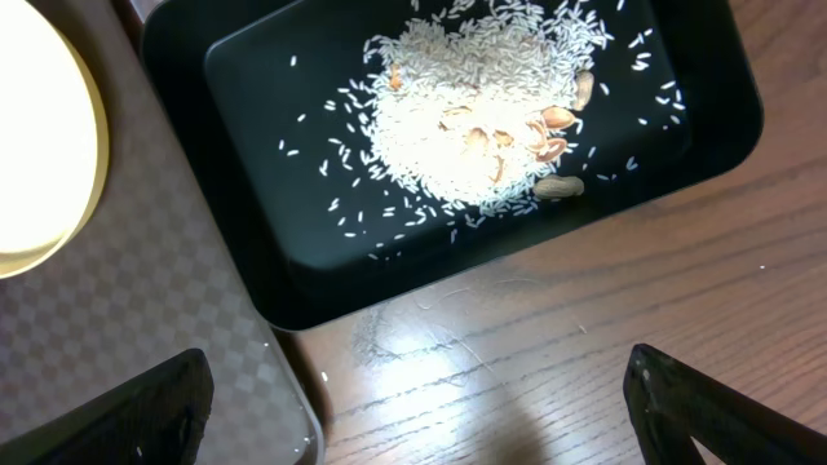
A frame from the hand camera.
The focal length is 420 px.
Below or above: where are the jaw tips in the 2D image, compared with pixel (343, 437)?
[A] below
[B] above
B

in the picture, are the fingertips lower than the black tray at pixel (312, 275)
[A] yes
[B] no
A

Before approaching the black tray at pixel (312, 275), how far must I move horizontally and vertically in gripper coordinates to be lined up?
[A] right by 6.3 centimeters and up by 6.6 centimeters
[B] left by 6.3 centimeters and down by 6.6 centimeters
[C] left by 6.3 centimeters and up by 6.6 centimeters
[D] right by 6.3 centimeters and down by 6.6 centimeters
B

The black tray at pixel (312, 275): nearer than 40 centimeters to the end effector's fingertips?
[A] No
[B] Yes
B

